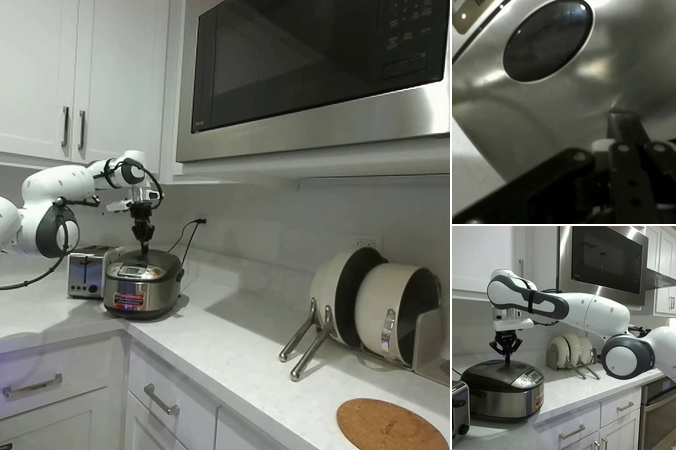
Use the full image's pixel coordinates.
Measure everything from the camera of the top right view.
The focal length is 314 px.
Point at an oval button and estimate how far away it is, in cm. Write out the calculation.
Position in the image: (547, 39)
Edges: (510, 77), (585, 2)
Span in the image = sqrt((585 - 510)^2 + (77 - 2)^2) = 106 px
Real span: about 5.8 cm
Depth = focal length * real span / span in the image = 314 * 5.8 / 106 = 17.2 cm
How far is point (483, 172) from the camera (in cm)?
47.7
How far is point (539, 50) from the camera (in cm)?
16.8
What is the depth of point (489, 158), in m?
0.22
